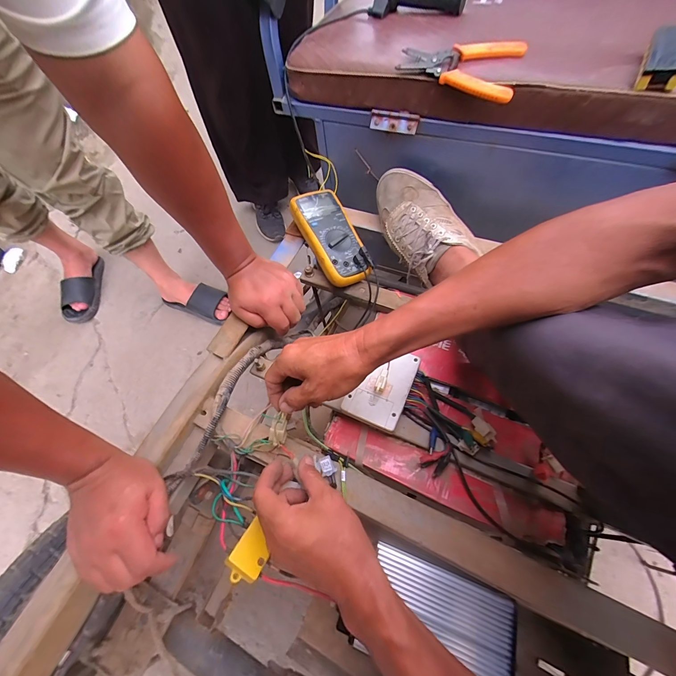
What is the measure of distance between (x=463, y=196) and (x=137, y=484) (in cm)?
61.8

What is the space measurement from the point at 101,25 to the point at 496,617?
25.52 inches

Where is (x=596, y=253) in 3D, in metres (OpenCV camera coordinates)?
(0.195, -0.064, 0.233)

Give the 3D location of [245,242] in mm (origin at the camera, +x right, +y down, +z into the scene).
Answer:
(-140, -144, 467)

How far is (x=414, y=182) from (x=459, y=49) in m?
0.159

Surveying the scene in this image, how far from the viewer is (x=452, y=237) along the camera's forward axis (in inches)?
17.69

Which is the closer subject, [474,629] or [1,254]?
[474,629]

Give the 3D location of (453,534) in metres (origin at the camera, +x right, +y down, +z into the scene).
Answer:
(0.126, 0.215, 0.338)

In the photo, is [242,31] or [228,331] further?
[242,31]

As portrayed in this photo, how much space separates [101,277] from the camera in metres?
1.070

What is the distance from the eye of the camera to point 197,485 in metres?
0.441

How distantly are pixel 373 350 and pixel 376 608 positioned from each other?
0.219 m

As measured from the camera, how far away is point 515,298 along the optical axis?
255 millimetres

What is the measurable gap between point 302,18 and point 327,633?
1158 millimetres

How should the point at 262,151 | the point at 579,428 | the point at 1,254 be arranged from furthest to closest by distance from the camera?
the point at 1,254, the point at 262,151, the point at 579,428

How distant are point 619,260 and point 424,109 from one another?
35.1cm

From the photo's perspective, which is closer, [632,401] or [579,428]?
[632,401]

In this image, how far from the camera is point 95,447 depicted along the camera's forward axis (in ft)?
1.151

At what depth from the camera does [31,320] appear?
40.64 inches

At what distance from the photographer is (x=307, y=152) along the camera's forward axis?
1.845ft

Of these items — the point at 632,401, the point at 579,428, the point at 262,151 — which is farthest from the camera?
the point at 262,151

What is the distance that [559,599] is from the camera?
30.8 centimetres

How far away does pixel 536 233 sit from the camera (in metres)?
0.256
